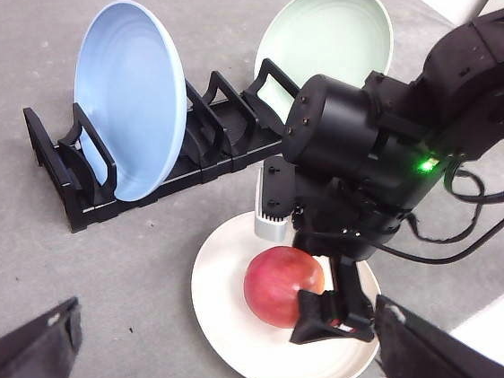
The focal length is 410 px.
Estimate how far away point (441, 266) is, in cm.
50.8
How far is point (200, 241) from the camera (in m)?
0.47
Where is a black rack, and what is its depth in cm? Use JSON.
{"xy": [251, 126], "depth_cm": 51.6}
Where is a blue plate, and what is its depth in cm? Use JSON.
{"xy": [130, 80], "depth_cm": 45.1}
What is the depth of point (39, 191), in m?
0.47
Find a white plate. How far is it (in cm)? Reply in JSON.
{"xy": [335, 36], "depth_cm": 57.4}
